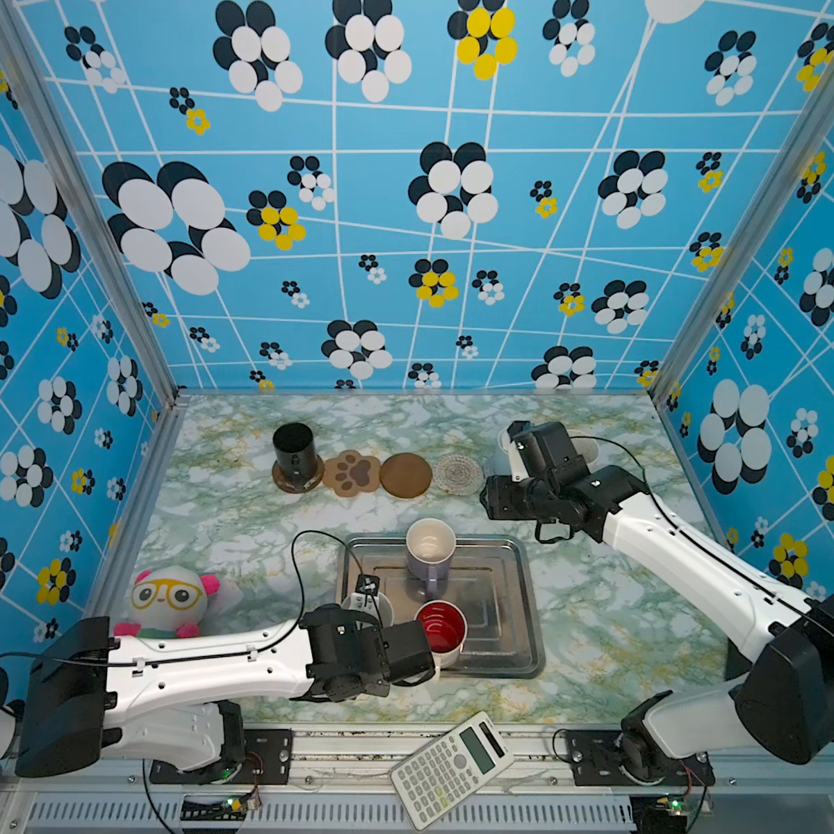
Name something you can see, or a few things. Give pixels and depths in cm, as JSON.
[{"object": "brown wooden round coaster", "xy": [405, 475], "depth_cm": 107.9}, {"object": "white scientific calculator", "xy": [436, 780], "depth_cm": 72.3}, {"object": "lavender ceramic mug", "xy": [431, 542], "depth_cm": 92.7}]
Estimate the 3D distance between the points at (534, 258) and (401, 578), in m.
0.676
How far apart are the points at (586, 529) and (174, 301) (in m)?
0.915
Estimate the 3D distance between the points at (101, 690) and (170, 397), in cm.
87.9
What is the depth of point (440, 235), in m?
0.969
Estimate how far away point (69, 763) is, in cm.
43.9
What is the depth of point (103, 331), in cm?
99.7
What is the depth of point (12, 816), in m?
0.715
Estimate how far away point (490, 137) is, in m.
0.838
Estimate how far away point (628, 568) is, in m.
0.942
